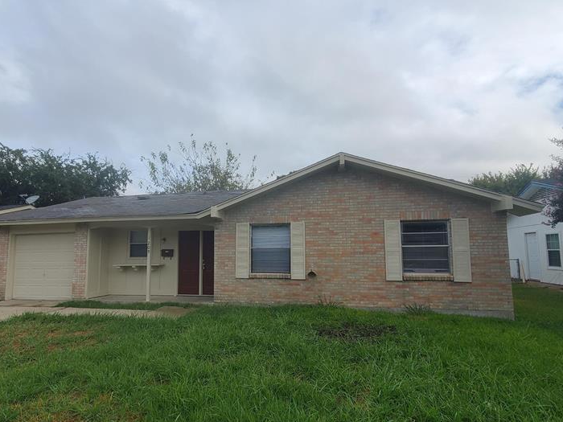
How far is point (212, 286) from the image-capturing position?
35.0 feet

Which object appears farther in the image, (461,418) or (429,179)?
(429,179)

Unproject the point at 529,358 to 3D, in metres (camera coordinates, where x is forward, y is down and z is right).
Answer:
(4.44, 1.76, 2.92)

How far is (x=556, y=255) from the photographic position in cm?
1498

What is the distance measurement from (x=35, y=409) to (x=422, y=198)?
7.81 metres

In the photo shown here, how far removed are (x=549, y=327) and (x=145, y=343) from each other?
710 centimetres

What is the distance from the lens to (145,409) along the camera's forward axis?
323 centimetres

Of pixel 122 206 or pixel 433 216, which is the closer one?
pixel 433 216

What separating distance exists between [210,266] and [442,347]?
24.2 feet

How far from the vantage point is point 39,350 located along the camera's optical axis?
502 centimetres

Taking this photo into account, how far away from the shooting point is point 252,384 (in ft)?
11.8

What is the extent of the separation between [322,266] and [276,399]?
5.34 m

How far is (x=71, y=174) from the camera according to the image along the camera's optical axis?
87.9 feet

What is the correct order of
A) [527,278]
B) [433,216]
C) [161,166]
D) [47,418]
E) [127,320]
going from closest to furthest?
[47,418]
[127,320]
[433,216]
[527,278]
[161,166]

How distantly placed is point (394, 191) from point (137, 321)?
6.20 meters

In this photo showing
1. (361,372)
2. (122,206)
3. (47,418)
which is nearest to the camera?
(47,418)

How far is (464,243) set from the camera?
7.98 metres

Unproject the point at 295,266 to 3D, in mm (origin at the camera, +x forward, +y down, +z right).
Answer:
(8614, 1345, 311)

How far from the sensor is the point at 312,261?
28.2 feet

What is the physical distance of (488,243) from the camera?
26.0 feet

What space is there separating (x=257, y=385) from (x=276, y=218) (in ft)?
18.2

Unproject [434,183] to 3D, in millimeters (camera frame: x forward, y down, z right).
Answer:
(8039, -584, 3291)

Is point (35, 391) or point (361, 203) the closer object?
point (35, 391)
